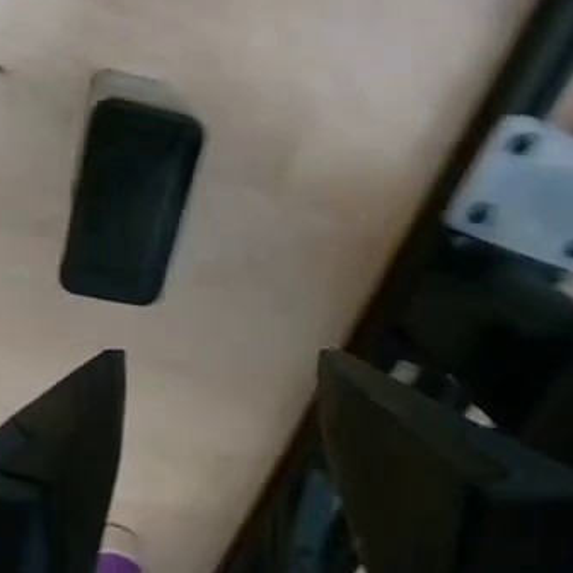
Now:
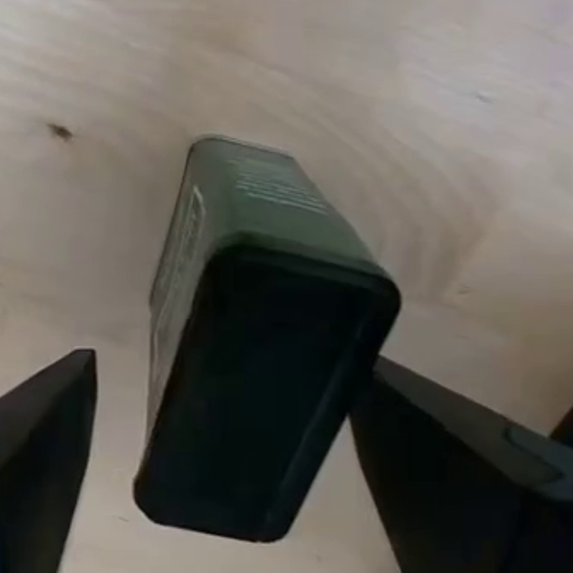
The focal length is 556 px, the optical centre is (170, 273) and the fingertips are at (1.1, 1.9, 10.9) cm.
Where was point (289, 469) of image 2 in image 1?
[149, 249]
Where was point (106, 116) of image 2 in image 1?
[32, 56]
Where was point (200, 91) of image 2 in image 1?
[99, 37]
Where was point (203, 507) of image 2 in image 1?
[100, 279]
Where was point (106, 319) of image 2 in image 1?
[36, 217]
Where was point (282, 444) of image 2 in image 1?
[144, 230]
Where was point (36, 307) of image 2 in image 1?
out of view
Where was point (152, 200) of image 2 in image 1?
[67, 121]
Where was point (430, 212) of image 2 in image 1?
[266, 126]
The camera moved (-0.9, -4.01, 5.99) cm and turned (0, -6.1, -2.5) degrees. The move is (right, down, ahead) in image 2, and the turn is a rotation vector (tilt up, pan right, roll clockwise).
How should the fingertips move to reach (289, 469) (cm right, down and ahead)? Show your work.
Match in image 1: (149, 249)
Lens distortion: small
Without the rotation = (149, 249) rotated by (0, 6.1, 2.5) degrees = (209, 249)
Parallax in y = 249 - 469 = -220 px
Pixels from centre = 249 - 273 = -24 px
Depth = (focal length · move down - pixels from centre · move ahead) / parallax = (556 · (-4.01) - (-24) · 5.99) / (-220) = (-2229.56 - (-143.76)) / (-220) = -2085.8 / (-220) = 9.5 cm
Right of the camera = (x - centre x) · depth / focal length = (289 - 170) · 9.5 / 556 = 2.0 cm
Down from the camera = (y - centre y) · depth / focal length = (469 - 273) · 9.5 / 556 = 3.3 cm
From the fingertips = (right, down, depth) - fingertips = (2.0, 3.3, 9.5) - (1.1, 1.9, 10.9) = (0.9, 1.4, -1.4) cm
Between the fingers? yes
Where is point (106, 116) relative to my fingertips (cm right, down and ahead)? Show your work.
Match in image 1: (32, 56)
Lens distortion: small
Without the rotation = (32, 56) rotated by (0, 6.1, 2.5) degrees = (103, 56)
Parallax in y = 56 - 116 = -60 px
Pixels from centre = 56 - 273 = -217 px
Depth = (focal length · move down - pixels from centre · move ahead) / parallax = (556 · (-4.01) - (-217) · 5.99) / (-60) = (-2229.56 - (-1299.83)) / (-60) = -929.73 / (-60) = 15.5 cm
Right of the camera = (x - centre x) · depth / focal length = (106 - 170) · 15.5 / 556 = -1.8 cm
Down from the camera = (y - centre y) · depth / focal length = (116 - 273) · 15.5 / 556 = -4.4 cm
From the fingertips = (right, down, depth) - fingertips = (-1.8, -4.4, 15.5) - (1.1, 1.9, 10.9) = (-2.9, -6.3, 4.6) cm
Between the fingers? no
